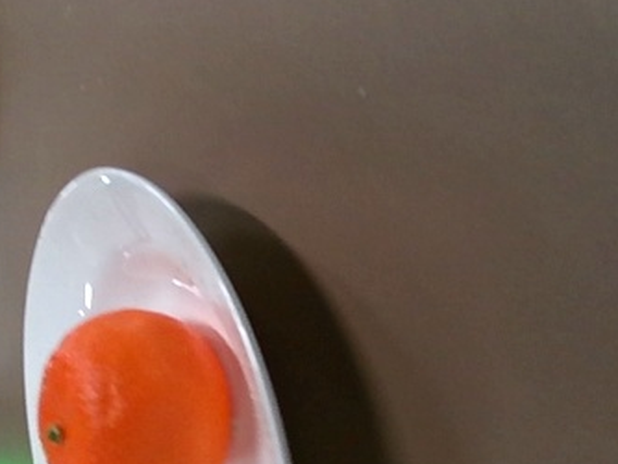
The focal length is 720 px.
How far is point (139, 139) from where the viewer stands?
302 millimetres

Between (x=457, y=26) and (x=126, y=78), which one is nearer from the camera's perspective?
(x=457, y=26)

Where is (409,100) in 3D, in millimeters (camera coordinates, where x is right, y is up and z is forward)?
(24, 32, 186)

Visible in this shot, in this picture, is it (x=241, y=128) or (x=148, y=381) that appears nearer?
(x=148, y=381)

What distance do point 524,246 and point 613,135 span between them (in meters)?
0.029

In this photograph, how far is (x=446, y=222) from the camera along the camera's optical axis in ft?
0.587

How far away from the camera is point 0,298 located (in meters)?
0.483

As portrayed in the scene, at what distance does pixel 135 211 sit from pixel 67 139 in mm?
141

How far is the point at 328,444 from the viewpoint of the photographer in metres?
0.217

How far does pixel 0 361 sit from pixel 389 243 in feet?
1.313

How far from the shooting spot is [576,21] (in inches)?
5.99

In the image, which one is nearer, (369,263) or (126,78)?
(369,263)

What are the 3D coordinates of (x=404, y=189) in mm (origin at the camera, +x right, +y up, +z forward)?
(24, 11, 189)

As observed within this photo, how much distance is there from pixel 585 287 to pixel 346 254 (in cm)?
7.0

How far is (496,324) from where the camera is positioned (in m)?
0.169

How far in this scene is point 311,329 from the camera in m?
0.220

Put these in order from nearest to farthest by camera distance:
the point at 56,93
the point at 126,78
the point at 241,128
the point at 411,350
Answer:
1. the point at 411,350
2. the point at 241,128
3. the point at 126,78
4. the point at 56,93

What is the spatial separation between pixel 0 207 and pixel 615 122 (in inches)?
16.42

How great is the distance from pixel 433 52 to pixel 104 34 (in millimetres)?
193

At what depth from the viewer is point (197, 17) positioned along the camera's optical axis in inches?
10.26

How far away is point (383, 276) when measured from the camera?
19.6 cm

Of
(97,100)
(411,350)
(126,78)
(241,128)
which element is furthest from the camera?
(97,100)

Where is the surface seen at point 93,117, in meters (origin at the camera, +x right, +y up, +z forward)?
(-0.103, 0.055, 0.337)
